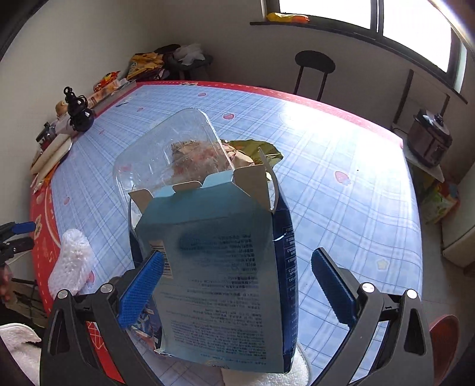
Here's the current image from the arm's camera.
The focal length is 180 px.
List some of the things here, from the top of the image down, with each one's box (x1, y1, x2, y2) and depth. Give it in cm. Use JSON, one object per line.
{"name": "black chair", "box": [293, 50, 335, 101], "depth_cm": 69.3}
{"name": "yellow plastic bag", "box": [126, 52, 164, 80], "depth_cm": 89.3}
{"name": "black stool", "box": [164, 53, 213, 80], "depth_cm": 94.7}
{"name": "blue cardboard box", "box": [129, 156, 298, 373], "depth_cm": 10.9}

